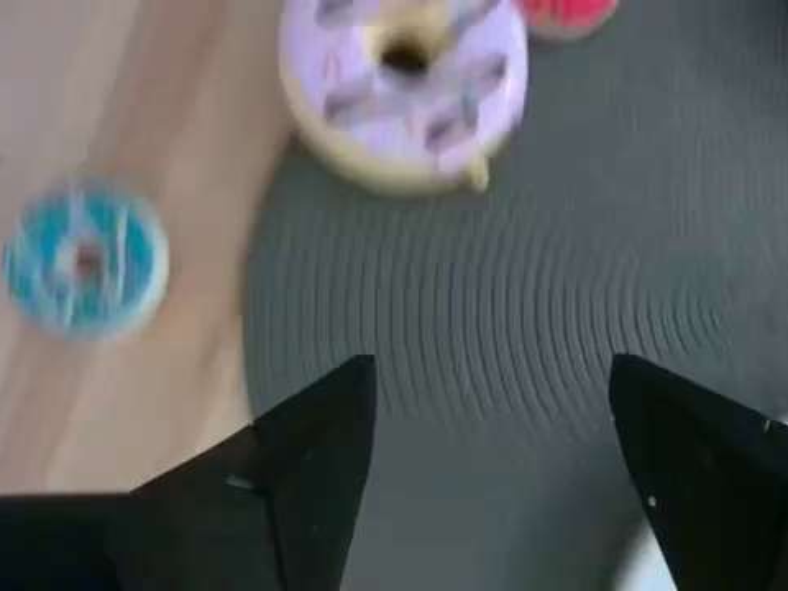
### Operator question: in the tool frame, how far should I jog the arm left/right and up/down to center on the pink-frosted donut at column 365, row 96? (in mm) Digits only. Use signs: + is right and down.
[-37, -55]

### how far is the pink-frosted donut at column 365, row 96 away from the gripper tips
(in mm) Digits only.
95

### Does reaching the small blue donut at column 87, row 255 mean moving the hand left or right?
left

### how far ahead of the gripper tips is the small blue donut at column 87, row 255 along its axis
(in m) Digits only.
0.076

